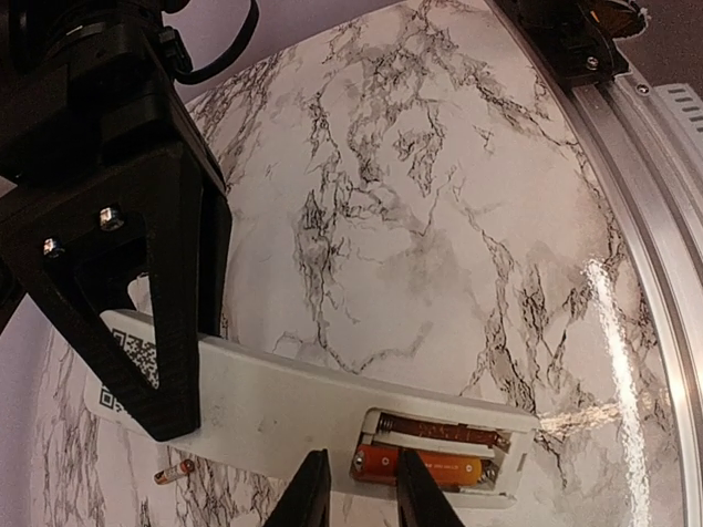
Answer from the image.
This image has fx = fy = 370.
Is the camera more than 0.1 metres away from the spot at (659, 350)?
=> Yes.
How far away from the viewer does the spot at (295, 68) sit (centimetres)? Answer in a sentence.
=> The distance from the camera to the spot at (295, 68) is 42.8 centimetres.
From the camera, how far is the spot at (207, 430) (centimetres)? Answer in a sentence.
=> The z-distance from the camera to the spot at (207, 430) is 9.6 centimetres.
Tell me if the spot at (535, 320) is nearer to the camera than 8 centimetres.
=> No.
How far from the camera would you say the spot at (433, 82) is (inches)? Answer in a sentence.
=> From the viewpoint of this photo, the spot at (433, 82) is 12.2 inches away.
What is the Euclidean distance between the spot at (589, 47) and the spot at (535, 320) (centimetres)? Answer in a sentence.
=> A straight line from the spot at (589, 47) to the spot at (535, 320) would be 24.0 centimetres long.
